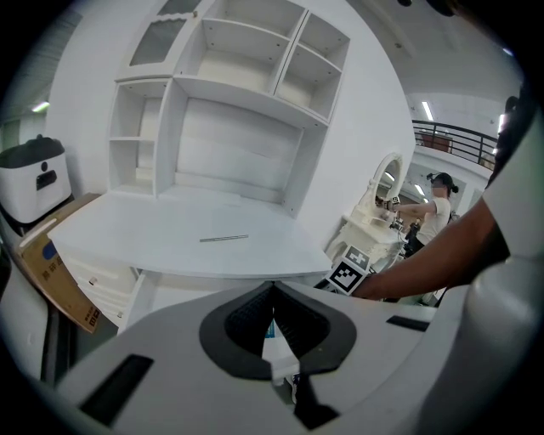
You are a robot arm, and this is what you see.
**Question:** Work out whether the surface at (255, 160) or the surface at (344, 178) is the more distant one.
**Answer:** surface at (344, 178)

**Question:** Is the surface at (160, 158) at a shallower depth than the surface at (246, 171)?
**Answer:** yep

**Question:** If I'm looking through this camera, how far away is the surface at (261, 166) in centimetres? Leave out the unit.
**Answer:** 75.9

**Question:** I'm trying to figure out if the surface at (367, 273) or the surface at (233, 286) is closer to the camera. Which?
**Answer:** surface at (367, 273)

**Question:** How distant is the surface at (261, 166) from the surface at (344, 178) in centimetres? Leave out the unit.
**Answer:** 71.8

